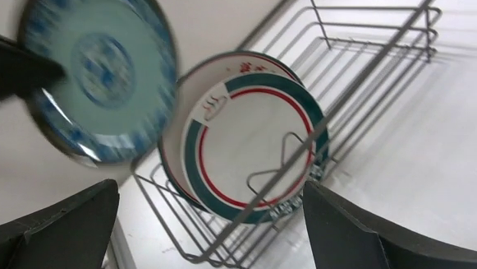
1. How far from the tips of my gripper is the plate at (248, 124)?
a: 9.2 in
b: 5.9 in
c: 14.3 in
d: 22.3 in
a: 9.2 in
